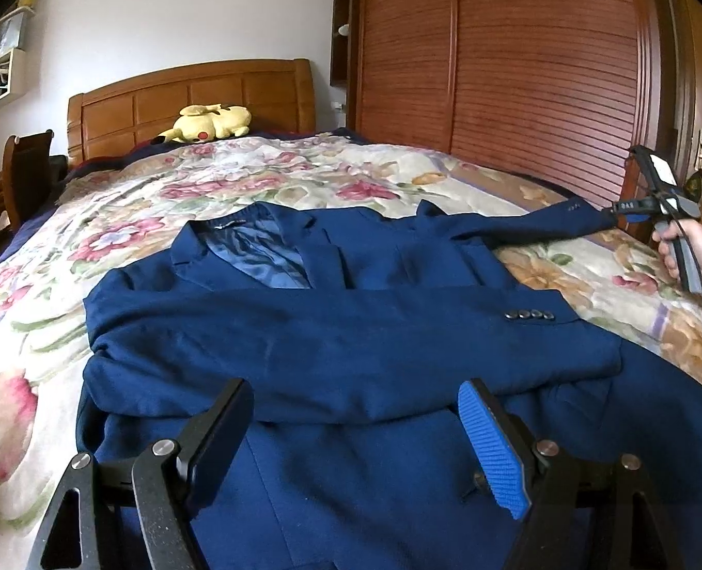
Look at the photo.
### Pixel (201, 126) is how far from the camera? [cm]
123.9 cm or so.

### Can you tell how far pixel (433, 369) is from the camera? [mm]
Depth: 204 mm.

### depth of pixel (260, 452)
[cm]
15.6 cm.

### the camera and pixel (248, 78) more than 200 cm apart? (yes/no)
no

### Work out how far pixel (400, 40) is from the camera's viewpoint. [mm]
Roughly 1072 mm from the viewpoint.

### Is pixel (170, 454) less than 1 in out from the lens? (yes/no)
no

